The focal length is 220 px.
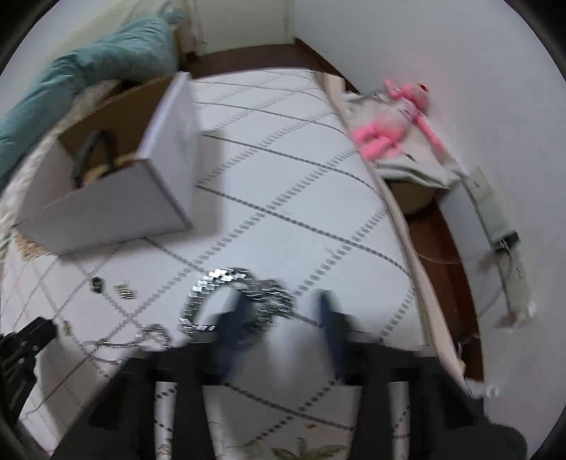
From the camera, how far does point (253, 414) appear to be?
0.097 meters

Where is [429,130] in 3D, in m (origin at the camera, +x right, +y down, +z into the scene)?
(0.437, -0.325, 0.470)

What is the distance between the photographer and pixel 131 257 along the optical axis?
137 mm

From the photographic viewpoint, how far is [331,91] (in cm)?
27.4

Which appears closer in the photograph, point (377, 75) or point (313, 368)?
point (313, 368)

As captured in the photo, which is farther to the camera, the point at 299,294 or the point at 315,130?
the point at 315,130

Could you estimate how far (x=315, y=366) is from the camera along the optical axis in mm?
110

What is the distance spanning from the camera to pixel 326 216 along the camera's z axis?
14.9cm

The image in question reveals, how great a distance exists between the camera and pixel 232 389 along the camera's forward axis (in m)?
0.104

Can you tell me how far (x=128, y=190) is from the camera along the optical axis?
3.74 inches

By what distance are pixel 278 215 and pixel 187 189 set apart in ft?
0.220

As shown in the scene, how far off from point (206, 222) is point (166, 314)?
6.9 cm

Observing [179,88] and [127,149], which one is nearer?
[179,88]

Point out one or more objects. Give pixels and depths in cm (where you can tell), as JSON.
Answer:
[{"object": "pink plush toy", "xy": [396, 120], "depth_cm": 49.9}, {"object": "bracelet", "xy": [253, 289]}]

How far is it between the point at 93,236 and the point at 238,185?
0.413ft

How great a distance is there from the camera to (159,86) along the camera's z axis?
0.434 feet

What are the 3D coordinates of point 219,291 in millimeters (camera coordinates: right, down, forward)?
(-38, 31, 128)

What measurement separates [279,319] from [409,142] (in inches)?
26.17
